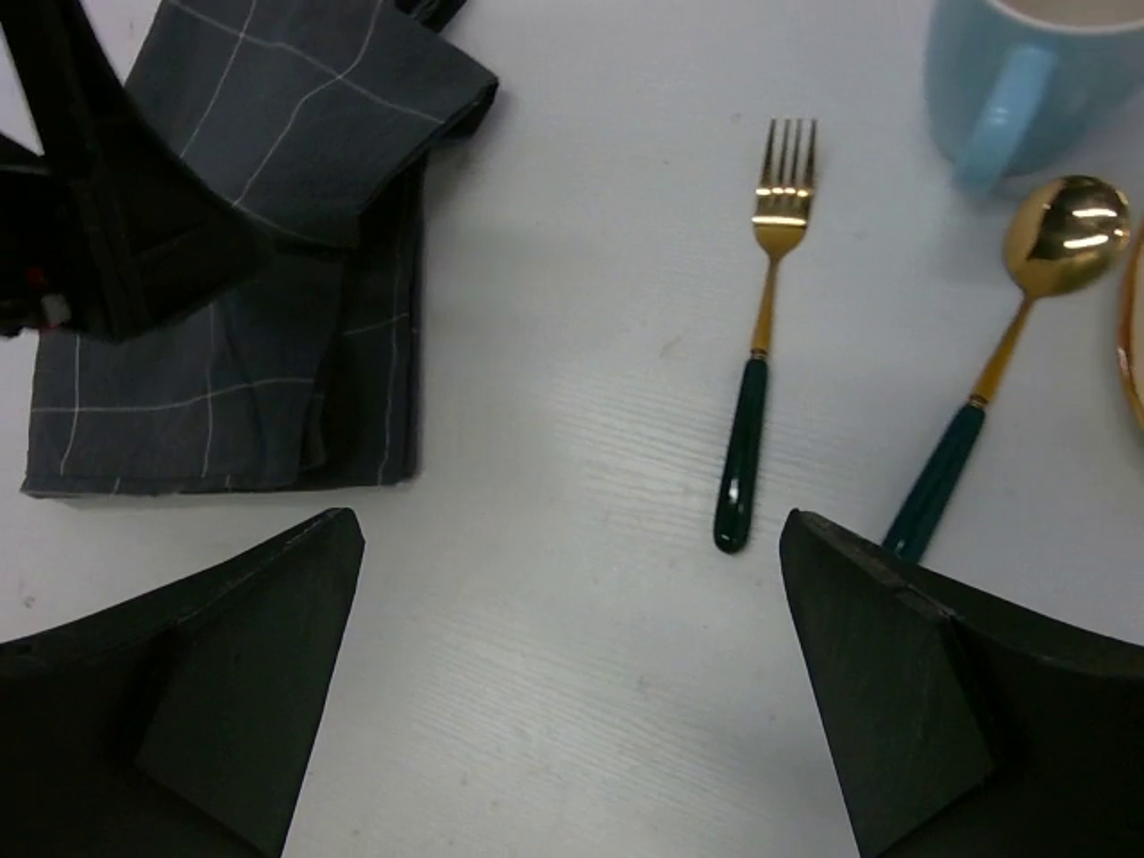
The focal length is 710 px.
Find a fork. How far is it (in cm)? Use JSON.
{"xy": [783, 195], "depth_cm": 31.7}
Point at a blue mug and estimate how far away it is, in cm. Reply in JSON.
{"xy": [1023, 72], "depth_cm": 20.9}
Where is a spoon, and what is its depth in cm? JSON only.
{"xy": [1066, 236], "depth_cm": 26.5}
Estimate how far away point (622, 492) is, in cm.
31.5
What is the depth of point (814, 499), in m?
0.291
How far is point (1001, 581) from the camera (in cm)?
26.6
